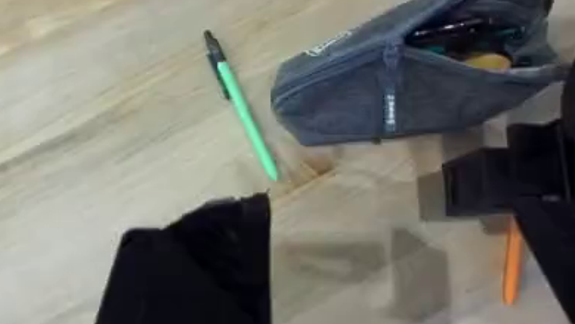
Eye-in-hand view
Tell me the distance between the camera and the spot at (83, 198).
(A) 0.719 meters
(B) 0.447 meters
Answer: B
How far into the scene is the spot at (182, 178), counting from the camera?
(A) 0.101 meters
(B) 0.048 meters
(C) 0.214 meters
(D) 0.454 meters
Answer: D
The spot at (345, 6) — depth?
(A) 0.494 meters
(B) 0.112 meters
(C) 0.235 meters
(D) 0.053 meters
Answer: A
Quick one: depth of the spot at (6, 104)?
(A) 0.979 meters
(B) 0.219 meters
(C) 0.463 meters
(D) 2.068 meters
Answer: C
How far off is the spot at (336, 250) from the spot at (345, 6)?
(A) 0.221 meters
(B) 0.479 meters
Answer: A
At what distance from the camera does the spot at (327, 318) appear?
(A) 0.432 meters
(B) 0.303 meters
(C) 0.148 meters
(D) 0.212 meters
Answer: A
How far is the spot at (346, 240) from me, looking through this camera?
(A) 0.309 meters
(B) 0.147 meters
(C) 0.213 meters
(D) 0.447 meters
Answer: D
